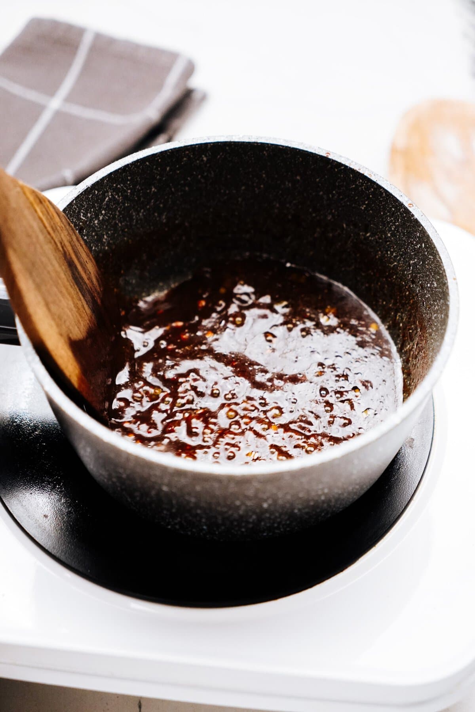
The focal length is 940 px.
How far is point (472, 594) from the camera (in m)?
0.372
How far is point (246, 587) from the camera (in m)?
0.367
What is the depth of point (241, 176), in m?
0.459
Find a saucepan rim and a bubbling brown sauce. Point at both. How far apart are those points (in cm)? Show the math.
Saucepan rim: at (258, 466), depth ≈ 32.5 cm
Bubbling brown sauce: at (254, 366), depth ≈ 44.1 cm
Offset in the image plane ≈ 3.3 cm
Depth offset = 44.1 - 32.5 = 11.6 cm
Straight-line distance = √(offset in the image plane² + depth offset²) = √(3.3² + 11.6²) = 12.1 cm
